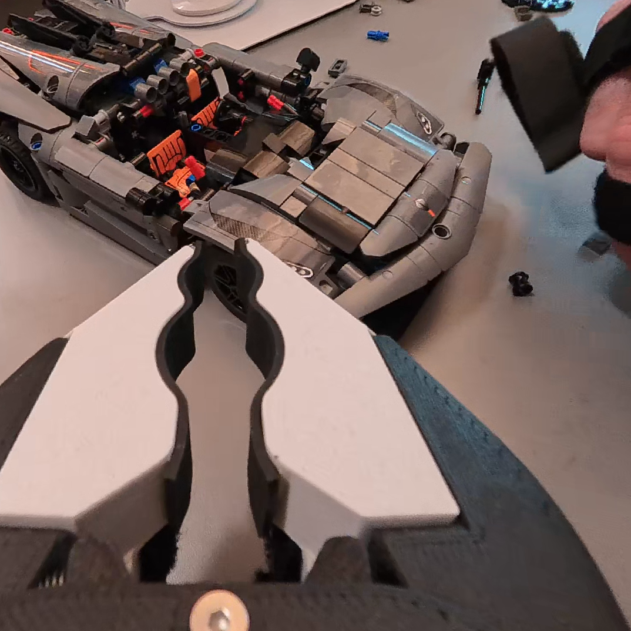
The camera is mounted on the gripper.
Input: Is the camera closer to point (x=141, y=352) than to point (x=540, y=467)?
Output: Yes
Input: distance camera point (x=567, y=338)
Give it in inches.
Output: 8.4
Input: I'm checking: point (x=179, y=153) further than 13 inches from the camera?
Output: No
